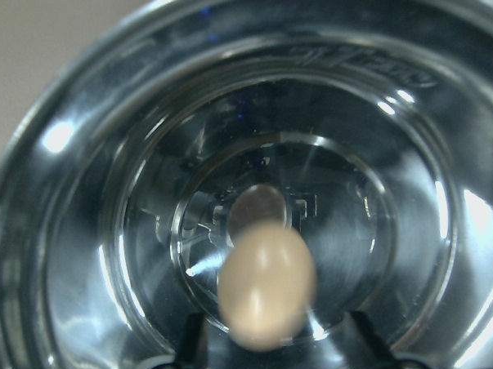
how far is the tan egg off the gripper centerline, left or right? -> 2 millimetres to the left.
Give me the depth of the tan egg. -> 176 millimetres.
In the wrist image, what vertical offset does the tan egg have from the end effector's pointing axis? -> 19 millimetres up.
